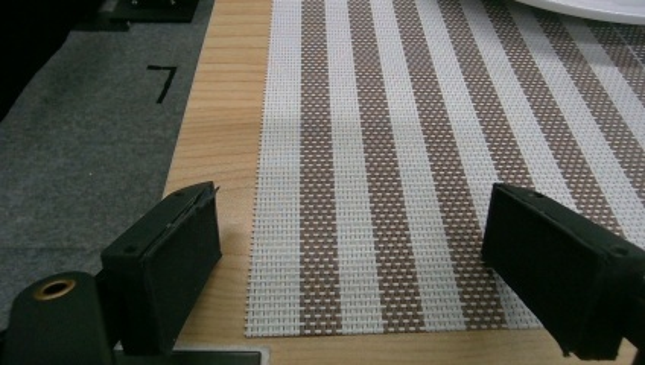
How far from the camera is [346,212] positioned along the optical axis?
106mm

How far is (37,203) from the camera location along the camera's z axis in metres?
0.816

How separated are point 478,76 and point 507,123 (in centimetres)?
2.6

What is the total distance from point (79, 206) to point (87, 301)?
37.14 inches

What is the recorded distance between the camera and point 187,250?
0.073 meters

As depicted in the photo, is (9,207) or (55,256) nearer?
(55,256)

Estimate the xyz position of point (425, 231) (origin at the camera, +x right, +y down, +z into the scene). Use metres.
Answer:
(0.032, 0.015, 0.102)

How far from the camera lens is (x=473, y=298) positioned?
0.093m

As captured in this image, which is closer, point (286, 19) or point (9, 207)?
point (286, 19)

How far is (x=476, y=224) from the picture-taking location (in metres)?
0.104

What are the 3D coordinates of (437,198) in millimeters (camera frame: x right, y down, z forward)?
(38, 5, 108)

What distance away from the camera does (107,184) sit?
0.843 meters

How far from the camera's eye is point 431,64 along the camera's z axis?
140 mm

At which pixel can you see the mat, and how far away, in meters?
(426, 168), 0.114 meters

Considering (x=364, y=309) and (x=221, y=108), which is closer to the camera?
(x=364, y=309)

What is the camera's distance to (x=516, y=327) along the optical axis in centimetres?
8.9

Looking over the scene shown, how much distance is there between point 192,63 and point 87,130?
0.371 metres
